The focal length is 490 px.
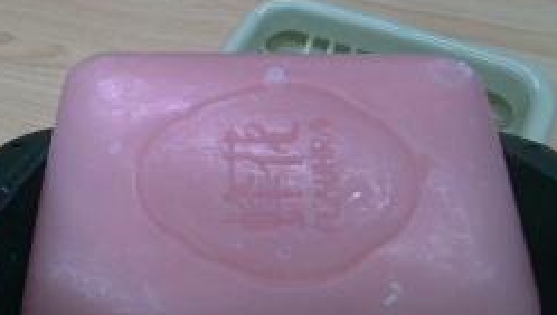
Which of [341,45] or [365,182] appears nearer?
[365,182]

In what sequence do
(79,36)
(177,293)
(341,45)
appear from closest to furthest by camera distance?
(177,293) < (341,45) < (79,36)

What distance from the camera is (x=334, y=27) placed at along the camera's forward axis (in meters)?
0.203

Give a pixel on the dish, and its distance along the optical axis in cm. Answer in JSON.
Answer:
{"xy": [526, 86], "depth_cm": 18.0}

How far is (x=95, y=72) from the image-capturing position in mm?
83

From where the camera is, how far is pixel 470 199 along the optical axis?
79 mm

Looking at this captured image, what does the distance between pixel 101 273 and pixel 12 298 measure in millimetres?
15

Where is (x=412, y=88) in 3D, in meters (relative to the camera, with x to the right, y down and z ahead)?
(0.023, -0.012, 0.087)

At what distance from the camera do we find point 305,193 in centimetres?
7.5

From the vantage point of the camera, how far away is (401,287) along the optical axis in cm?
7.2

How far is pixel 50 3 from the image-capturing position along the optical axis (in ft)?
0.879

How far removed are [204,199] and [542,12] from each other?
224mm

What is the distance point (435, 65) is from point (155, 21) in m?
0.198

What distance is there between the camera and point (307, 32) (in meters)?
0.210

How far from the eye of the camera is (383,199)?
7.7cm

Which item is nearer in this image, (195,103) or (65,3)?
(195,103)

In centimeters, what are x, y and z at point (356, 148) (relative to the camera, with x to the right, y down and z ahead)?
(1.2, -0.1, 7.9)

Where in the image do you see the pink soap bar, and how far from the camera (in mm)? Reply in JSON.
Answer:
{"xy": [280, 208], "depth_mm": 74}

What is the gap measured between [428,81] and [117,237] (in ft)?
0.192
